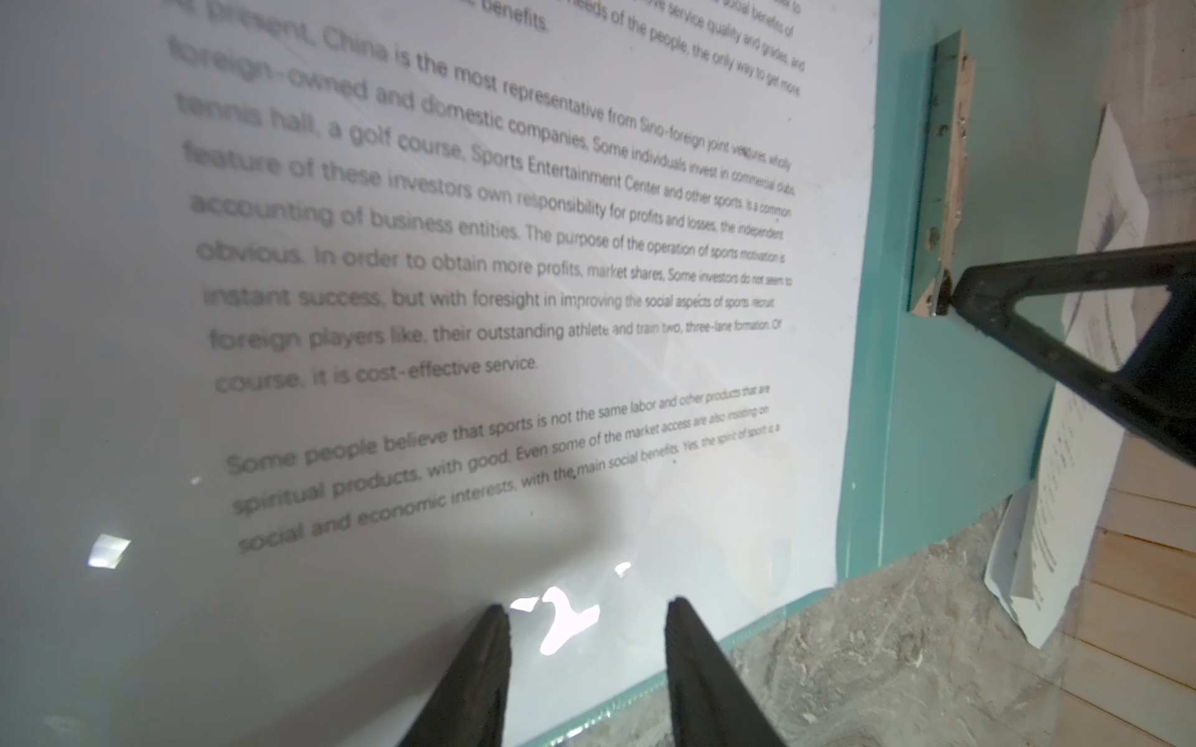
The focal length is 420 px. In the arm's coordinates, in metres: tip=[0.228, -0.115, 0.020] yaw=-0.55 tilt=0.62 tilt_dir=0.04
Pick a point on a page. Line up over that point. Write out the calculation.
Page: at (430, 278)
Spot straight below the gripper: (555, 593)
Gap right in the image ≈ -0.027 m
Gap up in the image ≈ 0.071 m
Image right, in the arm's axes = (cos(yaw), sin(yaw)) = (cos(-0.55), sin(-0.55)) = (0.853, -0.523)
Image up, in the arm's axes = (-sin(yaw), cos(yaw)) = (0.523, 0.853)
Move = gap right × image right + gap up × image up = -0.027 × (0.853, -0.523) + 0.071 × (0.523, 0.853) = (0.014, 0.075) m
Goal = tip + move = (0.228, -0.115) + (0.014, 0.075) = (0.242, -0.040) m
Length of the move = √(0.014² + 0.075²) = 0.076 m
Lined up before moving (within 0.02 m)? 0.076 ≥ 0.02, so no
